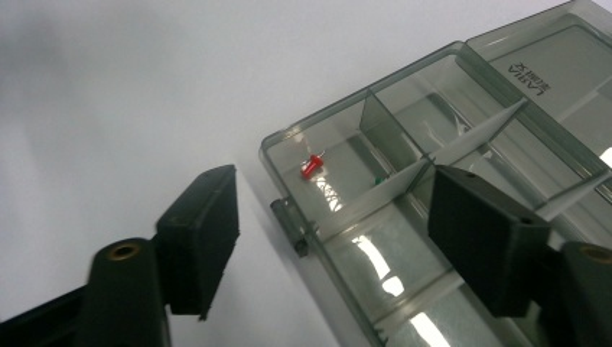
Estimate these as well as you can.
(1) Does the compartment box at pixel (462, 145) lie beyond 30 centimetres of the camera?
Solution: No.
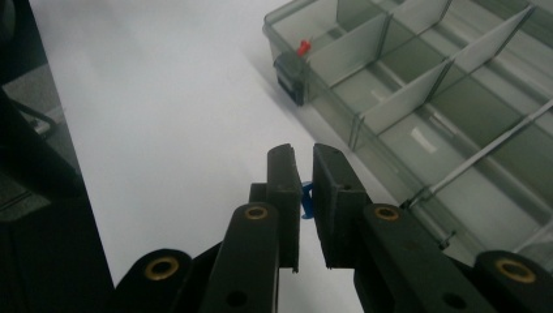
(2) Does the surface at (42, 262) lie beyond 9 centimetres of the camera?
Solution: Yes.
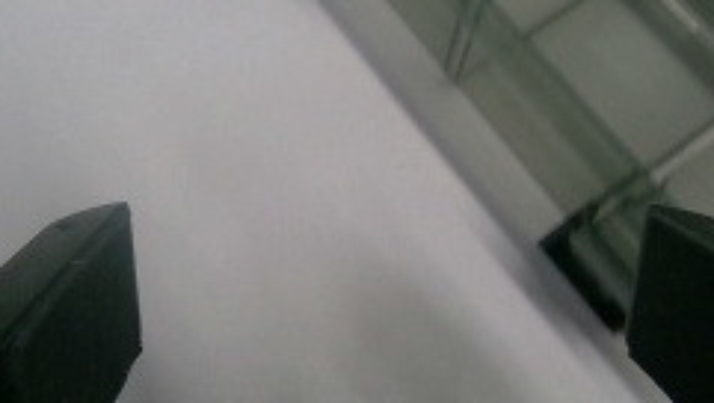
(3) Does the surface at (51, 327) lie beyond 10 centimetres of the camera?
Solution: No.
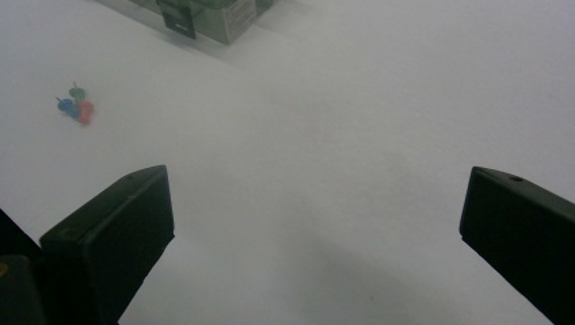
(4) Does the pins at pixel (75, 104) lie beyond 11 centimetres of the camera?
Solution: Yes.
